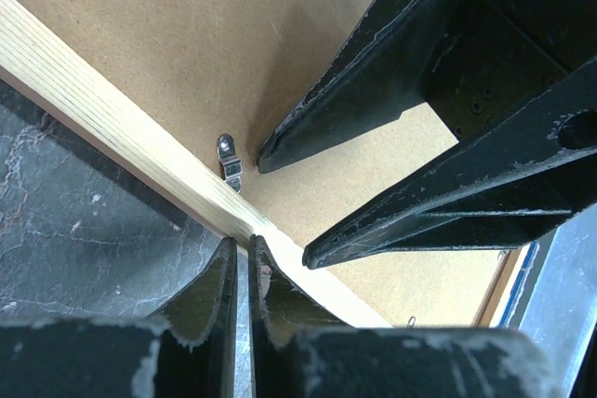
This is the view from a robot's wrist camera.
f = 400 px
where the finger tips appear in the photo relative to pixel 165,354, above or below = above
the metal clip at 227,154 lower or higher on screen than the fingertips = higher
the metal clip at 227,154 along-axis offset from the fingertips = 2.4 centimeters
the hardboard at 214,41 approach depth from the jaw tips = 4.5 centimeters
